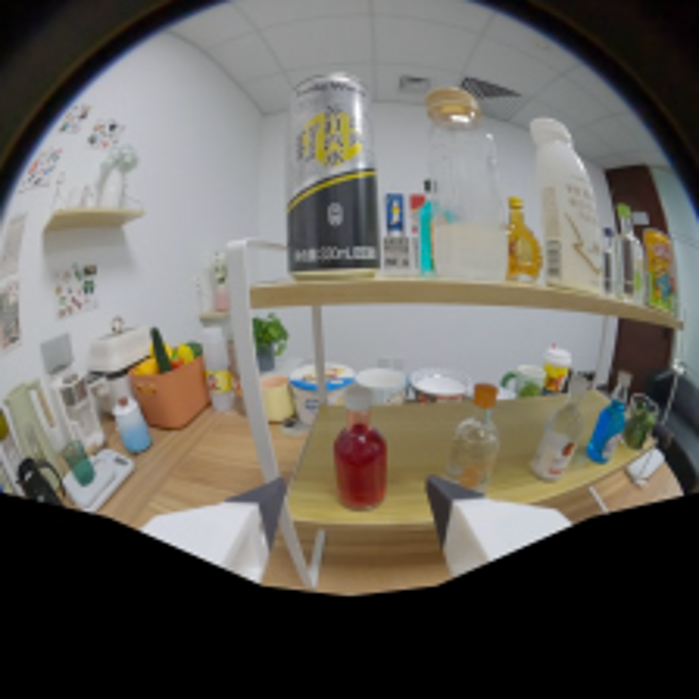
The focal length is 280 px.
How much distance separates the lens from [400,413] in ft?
1.09

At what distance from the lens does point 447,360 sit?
2037mm

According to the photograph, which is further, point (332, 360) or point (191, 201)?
point (332, 360)

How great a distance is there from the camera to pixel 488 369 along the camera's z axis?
6.670 ft

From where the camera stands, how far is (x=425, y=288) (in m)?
0.12

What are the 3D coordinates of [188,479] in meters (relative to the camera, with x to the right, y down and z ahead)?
(-0.297, 0.236, 0.398)

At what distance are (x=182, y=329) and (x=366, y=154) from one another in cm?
124.1

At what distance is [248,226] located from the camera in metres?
1.68

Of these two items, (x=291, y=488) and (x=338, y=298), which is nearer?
(x=338, y=298)

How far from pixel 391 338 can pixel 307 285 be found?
1.92 metres

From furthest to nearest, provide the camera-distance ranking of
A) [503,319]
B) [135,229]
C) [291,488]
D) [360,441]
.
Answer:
[503,319] → [135,229] → [291,488] → [360,441]

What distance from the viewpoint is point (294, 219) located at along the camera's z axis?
5.27 inches

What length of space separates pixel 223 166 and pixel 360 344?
62.47 inches

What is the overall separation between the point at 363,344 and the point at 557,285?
1.90 meters

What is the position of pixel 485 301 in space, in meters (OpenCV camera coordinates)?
(0.067, -0.025, 0.122)

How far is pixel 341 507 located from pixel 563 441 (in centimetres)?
19.3

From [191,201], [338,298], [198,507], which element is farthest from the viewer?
[191,201]

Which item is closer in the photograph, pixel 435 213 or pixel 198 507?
pixel 435 213

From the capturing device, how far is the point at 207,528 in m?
0.07

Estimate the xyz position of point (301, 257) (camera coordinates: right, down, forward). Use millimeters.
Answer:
(-26, -50, 138)

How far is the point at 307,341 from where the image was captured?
206.7 centimetres

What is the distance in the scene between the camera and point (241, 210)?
1549mm

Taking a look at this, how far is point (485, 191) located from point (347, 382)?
49.3cm
